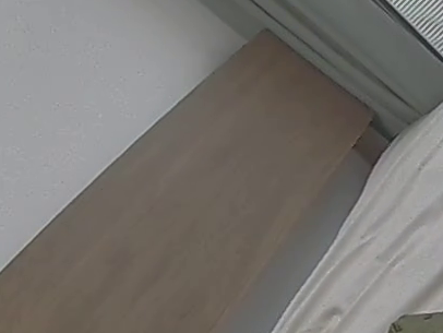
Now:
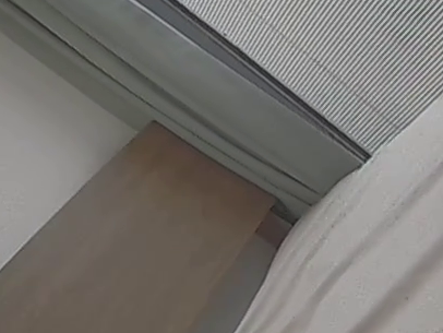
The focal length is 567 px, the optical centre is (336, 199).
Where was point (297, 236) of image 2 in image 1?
[402, 147]
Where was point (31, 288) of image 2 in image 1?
[152, 172]
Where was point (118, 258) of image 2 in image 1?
[233, 152]
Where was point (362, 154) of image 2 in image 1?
out of view
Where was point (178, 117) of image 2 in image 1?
[293, 27]
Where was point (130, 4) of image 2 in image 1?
out of view
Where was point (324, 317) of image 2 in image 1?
out of view
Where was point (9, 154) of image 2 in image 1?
[126, 48]
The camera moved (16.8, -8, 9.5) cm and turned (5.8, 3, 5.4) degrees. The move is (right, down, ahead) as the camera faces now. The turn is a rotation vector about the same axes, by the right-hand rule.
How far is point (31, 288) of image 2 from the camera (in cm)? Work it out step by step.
Match in image 1: (152, 172)
Lens distortion: too large to triangulate
Depth by eye ~ 107.1 cm
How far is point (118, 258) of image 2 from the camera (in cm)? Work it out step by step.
Match in image 1: (233, 152)
Lens distortion: too large to triangulate
Depth by eye ~ 119.9 cm
